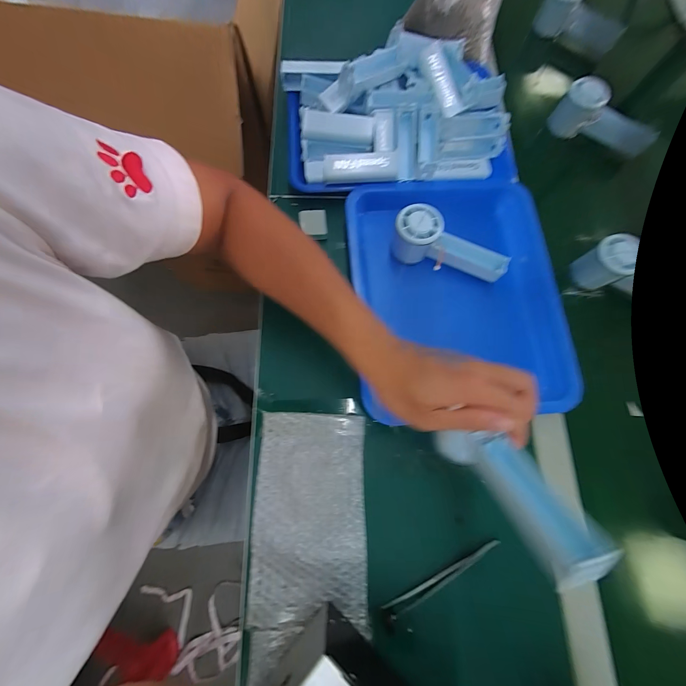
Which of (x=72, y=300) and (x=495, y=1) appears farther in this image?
(x=495, y=1)

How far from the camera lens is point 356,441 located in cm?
35.7

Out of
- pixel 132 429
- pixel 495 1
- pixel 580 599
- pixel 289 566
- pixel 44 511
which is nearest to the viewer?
pixel 44 511

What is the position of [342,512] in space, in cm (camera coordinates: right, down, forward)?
(-0.1, 19.6, 33.5)

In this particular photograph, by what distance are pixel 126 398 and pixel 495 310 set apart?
0.45 m

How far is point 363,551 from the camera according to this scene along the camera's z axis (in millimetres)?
320

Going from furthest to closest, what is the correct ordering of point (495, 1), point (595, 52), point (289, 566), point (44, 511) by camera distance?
point (595, 52), point (495, 1), point (289, 566), point (44, 511)

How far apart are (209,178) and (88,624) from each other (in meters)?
0.39

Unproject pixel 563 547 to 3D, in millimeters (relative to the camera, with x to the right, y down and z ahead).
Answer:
(131, 121, 171)

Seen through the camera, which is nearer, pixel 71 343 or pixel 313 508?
pixel 71 343

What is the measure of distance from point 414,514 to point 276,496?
16.5cm

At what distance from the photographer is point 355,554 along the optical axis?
0.32 meters

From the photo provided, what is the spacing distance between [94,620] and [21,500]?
151 millimetres

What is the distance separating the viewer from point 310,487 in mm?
343

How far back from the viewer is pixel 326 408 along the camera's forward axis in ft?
1.21

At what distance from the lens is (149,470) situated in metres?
0.30

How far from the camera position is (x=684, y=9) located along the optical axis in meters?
0.88

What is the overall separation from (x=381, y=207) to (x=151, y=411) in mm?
397

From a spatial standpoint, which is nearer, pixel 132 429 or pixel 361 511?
pixel 132 429

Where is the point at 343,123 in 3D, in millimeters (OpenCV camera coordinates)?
(2, -323, 429)

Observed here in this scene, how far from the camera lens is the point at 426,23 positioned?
1.615ft

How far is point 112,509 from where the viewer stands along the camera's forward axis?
260mm

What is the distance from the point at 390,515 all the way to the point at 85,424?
0.31 meters
